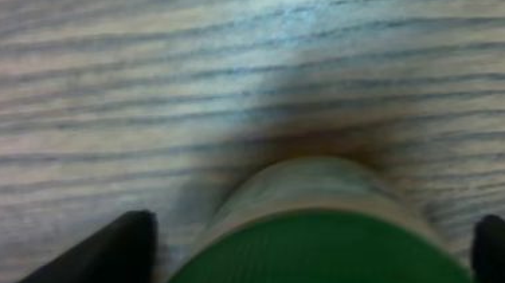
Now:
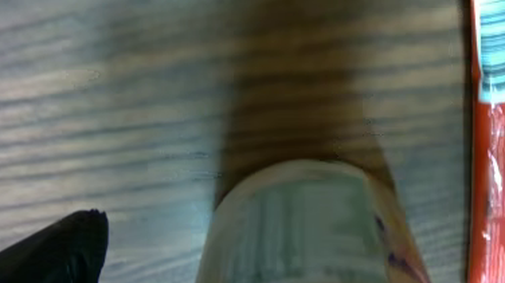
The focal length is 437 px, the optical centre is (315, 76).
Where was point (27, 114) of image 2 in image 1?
[159, 49]
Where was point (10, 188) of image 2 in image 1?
[120, 132]
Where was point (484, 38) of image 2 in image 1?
out of view
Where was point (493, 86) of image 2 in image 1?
out of view
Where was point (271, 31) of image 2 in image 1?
out of view
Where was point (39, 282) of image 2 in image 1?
on the gripper
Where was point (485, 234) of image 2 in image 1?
out of view
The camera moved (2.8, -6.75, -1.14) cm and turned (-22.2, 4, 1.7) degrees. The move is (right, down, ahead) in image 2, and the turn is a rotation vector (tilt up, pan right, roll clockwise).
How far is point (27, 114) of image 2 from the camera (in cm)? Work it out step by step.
In image 1: (159, 49)
Lens distortion: small
Without the rotation = (159, 49) rotated by (22.2, -4, -1.7) degrees = (101, -132)
Parallax in y = -132 - 114 = -246 px
Pixels from centre = -132 - 76 = -208 px
Depth = (focal length * move down - pixels from centre * move ahead) / parallax = (437 * (-6.75) - (-208) * (-1.14)) / (-246) = (-2949.75 - 237.12) / (-246) = -3186.87 / (-246) = 13.0 cm
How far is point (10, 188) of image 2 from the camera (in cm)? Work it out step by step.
In image 1: (120, 132)
Lens distortion: small
Without the rotation = (120, 132) rotated by (22.2, -4, -1.7) degrees = (76, -35)
Parallax in y = -35 - 188 = -223 px
Pixels from centre = -35 - 76 = -111 px
Depth = (focal length * move down - pixels from centre * move ahead) / parallax = (437 * (-6.75) - (-111) * (-1.14)) / (-223) = (-2949.75 - 126.54) / (-223) = -3076.29 / (-223) = 13.8 cm
